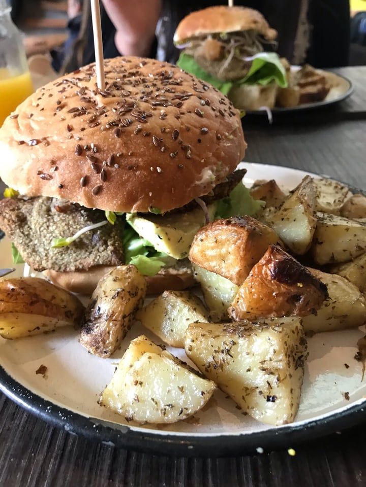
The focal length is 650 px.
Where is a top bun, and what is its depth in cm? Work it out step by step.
Pixel: (222, 22)
Endpoints: (178, 25), (266, 21)
Apparent size = √((266 - 178)² + (25 - 21)²) = 88 px
True size ≈ 8.8 cm
Depth = focal length × true size / apparent size = 650 × 8.8 / 88 = 65.0 cm
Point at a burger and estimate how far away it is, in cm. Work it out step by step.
Pixel: (233, 54)
Endpoints: (187, 15), (276, 91)
Apparent size = √((276 - 187)² + (91 - 15)²) = 117 px
True size ≈ 11.6 cm
Depth = focal length × true size / apparent size = 650 × 11.6 / 117 = 64.4 cm
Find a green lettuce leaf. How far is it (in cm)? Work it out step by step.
Pixel: (255, 74)
Endpoints: (178, 65), (284, 72)
Apparent size = √((284 - 178)² + (72 - 65)²) = 106 px
True size ≈ 10.5 cm
Depth = focal length × true size / apparent size = 650 × 10.5 / 106 = 64.4 cm
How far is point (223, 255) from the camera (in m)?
0.373
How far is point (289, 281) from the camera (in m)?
0.356
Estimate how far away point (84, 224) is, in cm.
41.3
